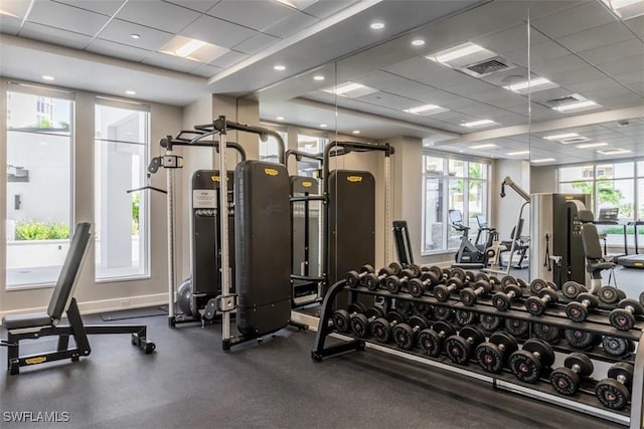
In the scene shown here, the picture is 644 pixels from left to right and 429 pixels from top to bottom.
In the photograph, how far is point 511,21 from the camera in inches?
144

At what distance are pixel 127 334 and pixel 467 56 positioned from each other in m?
4.61

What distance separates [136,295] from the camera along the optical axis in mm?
6301

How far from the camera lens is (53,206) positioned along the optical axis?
572 cm

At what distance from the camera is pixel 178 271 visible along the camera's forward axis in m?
6.66

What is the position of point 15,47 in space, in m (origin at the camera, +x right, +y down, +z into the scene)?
(-3.20, -1.74, 4.38)

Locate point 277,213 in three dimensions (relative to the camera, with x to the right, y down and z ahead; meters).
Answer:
(-0.48, -0.01, 4.53)

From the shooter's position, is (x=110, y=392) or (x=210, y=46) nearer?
(x=110, y=392)

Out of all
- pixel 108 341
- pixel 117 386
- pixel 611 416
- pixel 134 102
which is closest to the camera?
pixel 611 416

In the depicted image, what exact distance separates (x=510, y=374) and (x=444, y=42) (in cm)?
307

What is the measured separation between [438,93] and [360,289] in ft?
8.70

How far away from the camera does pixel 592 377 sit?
2.82 meters

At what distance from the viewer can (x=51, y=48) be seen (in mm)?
4520

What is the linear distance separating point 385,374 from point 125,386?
82.3 inches

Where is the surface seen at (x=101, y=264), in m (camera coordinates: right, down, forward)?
(-3.22, 0.73, 6.11)

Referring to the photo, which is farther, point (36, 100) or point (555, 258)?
point (36, 100)

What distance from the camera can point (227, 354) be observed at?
4078mm

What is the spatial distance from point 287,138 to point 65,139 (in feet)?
10.4

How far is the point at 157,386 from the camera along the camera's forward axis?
10.8ft

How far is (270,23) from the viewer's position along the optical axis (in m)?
4.07

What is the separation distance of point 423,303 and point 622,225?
162 cm

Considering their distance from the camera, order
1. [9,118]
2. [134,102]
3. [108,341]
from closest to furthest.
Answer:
[108,341] < [9,118] < [134,102]

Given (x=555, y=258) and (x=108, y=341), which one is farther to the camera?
(x=108, y=341)
